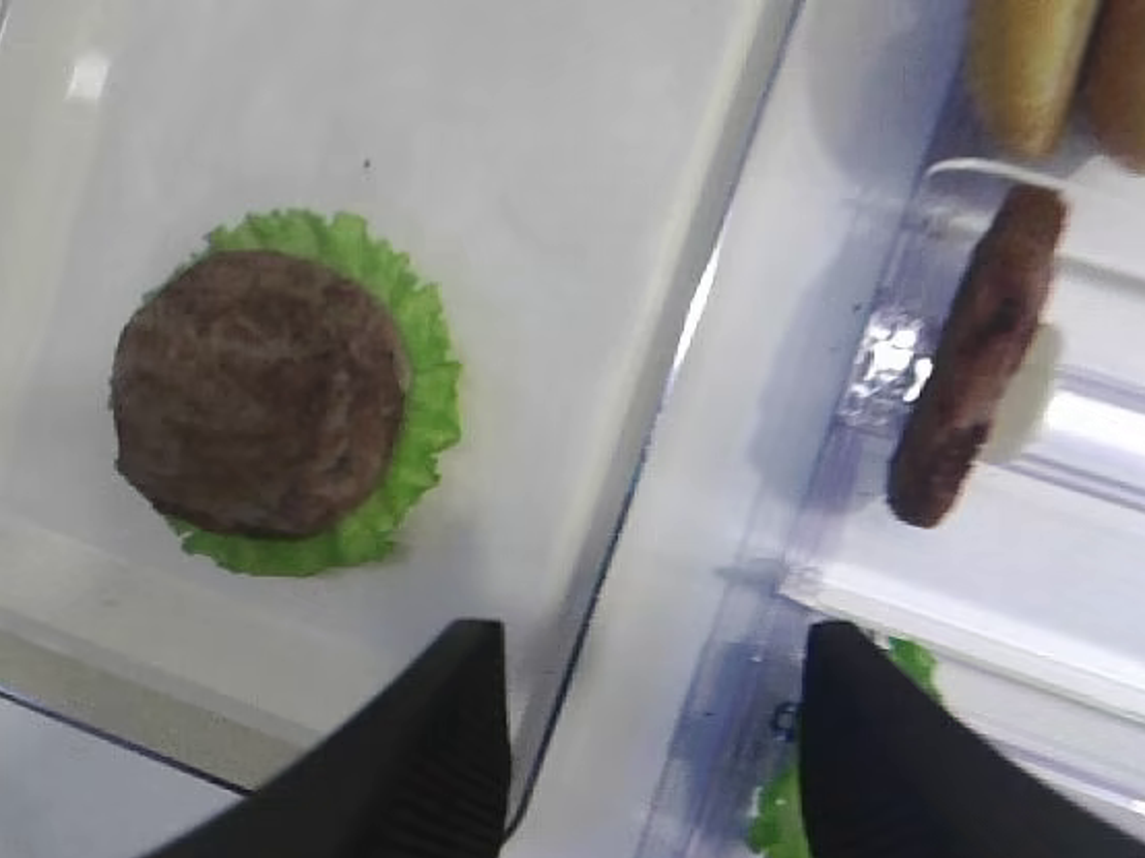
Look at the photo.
The span of the patty @ (x=259, y=371) from edge to edge is 0.09m.
